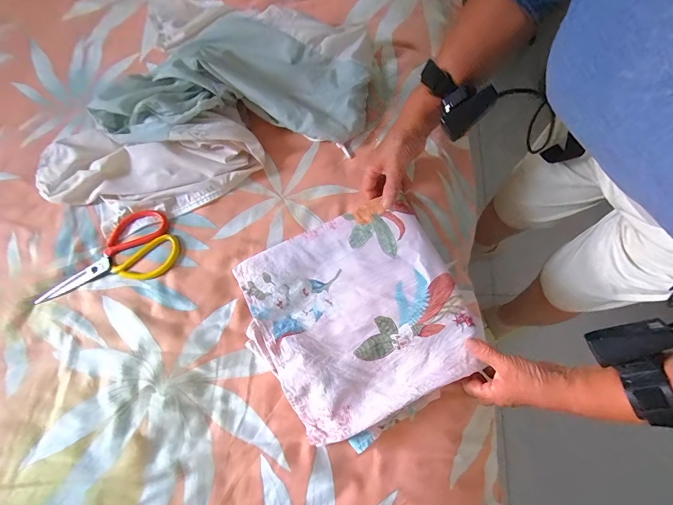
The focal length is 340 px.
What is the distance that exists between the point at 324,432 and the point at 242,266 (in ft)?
0.858

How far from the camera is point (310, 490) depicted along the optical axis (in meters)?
0.424

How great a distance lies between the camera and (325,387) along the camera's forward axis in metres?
0.440

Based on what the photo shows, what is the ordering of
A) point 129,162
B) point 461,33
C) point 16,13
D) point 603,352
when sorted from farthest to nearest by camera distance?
point 16,13 → point 129,162 → point 461,33 → point 603,352

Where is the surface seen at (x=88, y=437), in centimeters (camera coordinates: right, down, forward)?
(-33.0, 24.8, 46.6)

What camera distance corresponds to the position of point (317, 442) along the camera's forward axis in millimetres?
431

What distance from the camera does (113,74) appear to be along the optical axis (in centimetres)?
68.7

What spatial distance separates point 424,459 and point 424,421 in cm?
4.5

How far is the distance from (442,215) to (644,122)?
1.099ft

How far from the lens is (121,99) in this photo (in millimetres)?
521

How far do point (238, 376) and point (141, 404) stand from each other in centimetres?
13.3

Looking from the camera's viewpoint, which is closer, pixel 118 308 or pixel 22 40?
pixel 118 308

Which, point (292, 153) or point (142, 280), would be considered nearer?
point (142, 280)

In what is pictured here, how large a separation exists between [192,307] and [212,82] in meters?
0.347

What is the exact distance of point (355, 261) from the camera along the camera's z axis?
50.9 cm

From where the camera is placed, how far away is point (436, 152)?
0.581 metres

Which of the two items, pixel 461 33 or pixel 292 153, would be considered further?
pixel 292 153

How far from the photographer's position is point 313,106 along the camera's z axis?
1.834 feet

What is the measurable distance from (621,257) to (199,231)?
2.126ft

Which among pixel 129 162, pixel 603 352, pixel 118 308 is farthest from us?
pixel 129 162

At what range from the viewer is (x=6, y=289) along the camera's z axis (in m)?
0.535

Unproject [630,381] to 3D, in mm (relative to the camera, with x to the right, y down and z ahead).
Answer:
(288, 127, 315)

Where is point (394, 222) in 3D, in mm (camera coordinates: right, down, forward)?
(90, -45, 513)
